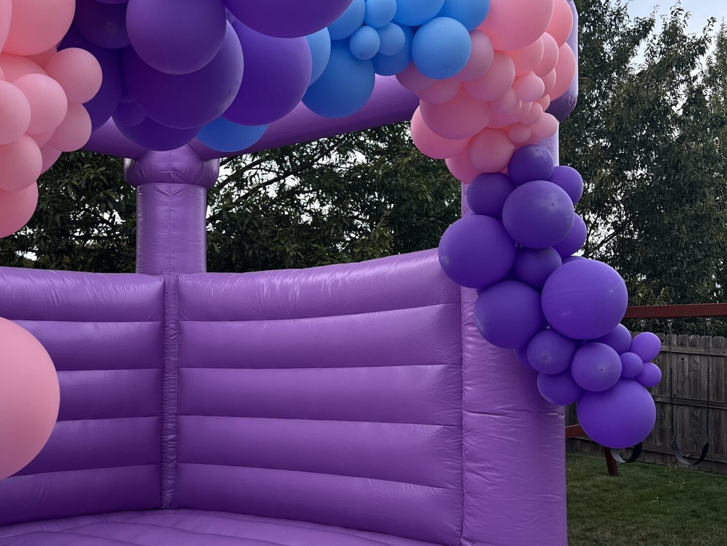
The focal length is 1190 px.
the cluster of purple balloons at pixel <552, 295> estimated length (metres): 1.142
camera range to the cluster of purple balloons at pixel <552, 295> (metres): 4.377
